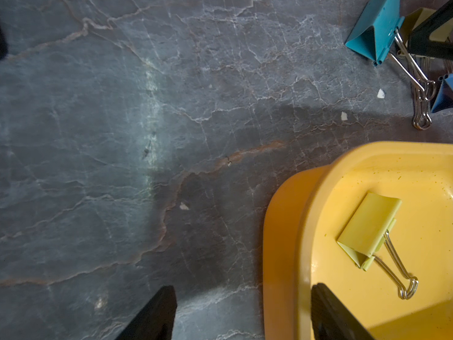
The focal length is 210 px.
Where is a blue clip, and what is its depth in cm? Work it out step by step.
Pixel: (370, 40)
Endpoints: (359, 16), (394, 34)
Size in pixels = √((394 − 359)² + (34 − 16)²) = 39 px
Actual size ≈ 3.3 cm
Depth = focal length × actual size / size in pixels = 210 × 3.3 / 39 = 17.8 cm
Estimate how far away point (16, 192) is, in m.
0.10
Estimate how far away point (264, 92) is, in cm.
14.9
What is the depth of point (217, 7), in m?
0.14
